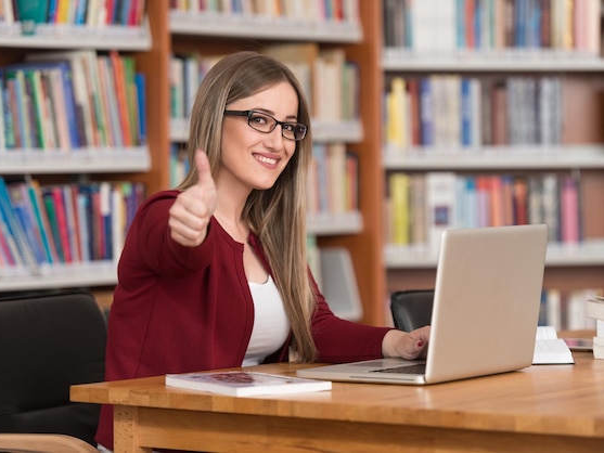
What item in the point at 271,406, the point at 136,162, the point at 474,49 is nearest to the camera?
the point at 271,406

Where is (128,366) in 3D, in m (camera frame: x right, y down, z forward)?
(-0.31, 0.25, 2.97)

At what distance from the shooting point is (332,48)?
638 centimetres

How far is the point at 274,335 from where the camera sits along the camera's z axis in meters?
3.24

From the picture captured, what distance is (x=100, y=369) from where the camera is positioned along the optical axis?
3.35 m

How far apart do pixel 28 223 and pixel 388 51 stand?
1819 mm

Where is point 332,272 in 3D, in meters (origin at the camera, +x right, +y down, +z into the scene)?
(0.11, 0.17, 6.20)

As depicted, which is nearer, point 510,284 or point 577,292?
point 510,284

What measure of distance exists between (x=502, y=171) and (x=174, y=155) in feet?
5.50

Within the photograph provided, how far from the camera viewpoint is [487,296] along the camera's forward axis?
8.38ft

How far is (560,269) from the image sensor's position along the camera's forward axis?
22.3 ft

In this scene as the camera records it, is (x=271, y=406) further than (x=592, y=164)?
No

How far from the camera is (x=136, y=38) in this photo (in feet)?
17.5

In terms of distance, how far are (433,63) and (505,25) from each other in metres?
0.36

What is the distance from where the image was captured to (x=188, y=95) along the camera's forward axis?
5594 millimetres

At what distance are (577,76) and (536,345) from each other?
375 centimetres

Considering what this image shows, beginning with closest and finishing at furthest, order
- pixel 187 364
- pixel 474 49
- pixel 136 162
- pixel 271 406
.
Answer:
pixel 271 406 → pixel 187 364 → pixel 136 162 → pixel 474 49

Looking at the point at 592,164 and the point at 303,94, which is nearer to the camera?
the point at 303,94

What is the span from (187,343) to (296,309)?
0.36 meters

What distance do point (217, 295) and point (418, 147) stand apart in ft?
11.1

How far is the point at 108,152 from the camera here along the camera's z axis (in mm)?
5236

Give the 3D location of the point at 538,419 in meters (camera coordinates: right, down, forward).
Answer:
(0.29, 0.24, 2.03)

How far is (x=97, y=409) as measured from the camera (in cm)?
333
